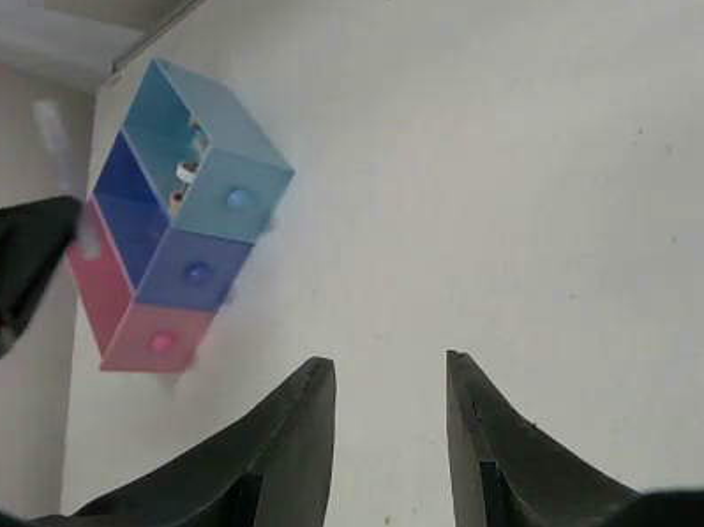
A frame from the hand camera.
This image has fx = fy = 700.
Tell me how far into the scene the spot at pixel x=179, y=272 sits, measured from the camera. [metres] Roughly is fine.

About 0.57 m

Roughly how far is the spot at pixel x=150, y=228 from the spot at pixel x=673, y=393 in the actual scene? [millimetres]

About 502 mm

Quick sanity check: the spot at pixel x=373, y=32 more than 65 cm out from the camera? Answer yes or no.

No

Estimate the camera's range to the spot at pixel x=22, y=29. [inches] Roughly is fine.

About 36 in

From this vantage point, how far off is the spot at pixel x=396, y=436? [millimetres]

About 429 mm

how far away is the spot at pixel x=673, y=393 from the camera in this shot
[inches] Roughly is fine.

About 12 in

